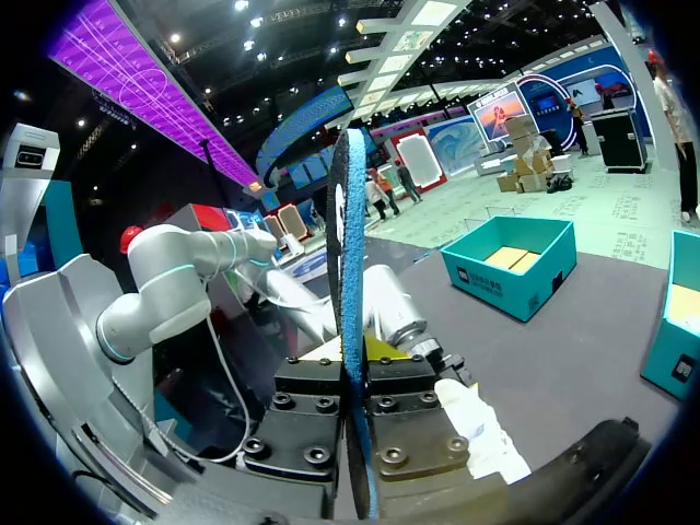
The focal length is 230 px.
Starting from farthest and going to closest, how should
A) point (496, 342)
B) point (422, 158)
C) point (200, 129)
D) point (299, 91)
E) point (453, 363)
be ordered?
point (422, 158), point (299, 91), point (200, 129), point (496, 342), point (453, 363)

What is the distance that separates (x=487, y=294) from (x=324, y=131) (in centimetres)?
836.1

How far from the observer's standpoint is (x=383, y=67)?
19.428ft

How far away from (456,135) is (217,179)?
27.998ft

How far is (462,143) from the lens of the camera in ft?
23.516

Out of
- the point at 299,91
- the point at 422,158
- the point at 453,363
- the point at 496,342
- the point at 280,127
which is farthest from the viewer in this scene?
the point at 422,158

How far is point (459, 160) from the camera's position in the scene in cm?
741.3

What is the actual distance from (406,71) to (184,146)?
7.873 m

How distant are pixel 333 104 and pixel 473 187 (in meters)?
5.249

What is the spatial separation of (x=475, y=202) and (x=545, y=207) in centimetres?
187.1

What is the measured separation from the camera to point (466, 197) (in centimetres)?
507.4

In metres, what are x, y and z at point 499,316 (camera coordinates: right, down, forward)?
(0.383, 0.172, 0.514)

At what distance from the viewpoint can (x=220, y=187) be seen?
661.3 cm

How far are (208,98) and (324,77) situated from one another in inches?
146.68

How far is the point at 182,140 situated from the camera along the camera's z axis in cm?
510.2

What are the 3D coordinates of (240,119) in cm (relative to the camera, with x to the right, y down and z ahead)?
(-389.0, -446.6, 623.2)

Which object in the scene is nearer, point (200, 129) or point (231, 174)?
point (200, 129)

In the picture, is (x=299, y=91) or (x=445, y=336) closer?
(x=445, y=336)

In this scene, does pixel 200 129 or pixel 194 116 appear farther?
pixel 200 129

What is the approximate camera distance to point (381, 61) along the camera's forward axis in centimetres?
556.3

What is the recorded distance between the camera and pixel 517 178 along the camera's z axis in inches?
136.61

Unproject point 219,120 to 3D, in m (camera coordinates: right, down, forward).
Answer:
(-4.439, -4.281, 5.749)

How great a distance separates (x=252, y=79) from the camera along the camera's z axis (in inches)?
188.63
